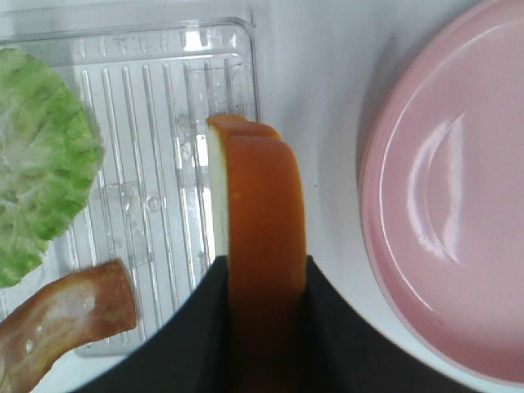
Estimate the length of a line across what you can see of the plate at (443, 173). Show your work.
Physical size ≈ 16.9 cm
Opposite edges: (442, 31), (442, 355)
Size in the image = 355 − 31 = 324 px
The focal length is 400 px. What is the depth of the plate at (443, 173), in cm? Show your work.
Distance from the camera = focal length × physical size / size in the image = 400 × 16.9 / 324 = 20.9 cm
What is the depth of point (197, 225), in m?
0.234
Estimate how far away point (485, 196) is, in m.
0.226
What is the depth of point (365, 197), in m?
0.209
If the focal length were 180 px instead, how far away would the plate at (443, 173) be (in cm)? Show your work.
Distance from the camera = focal length × physical size / size in the image = 180 × 16.9 / 324 = 9.4 cm
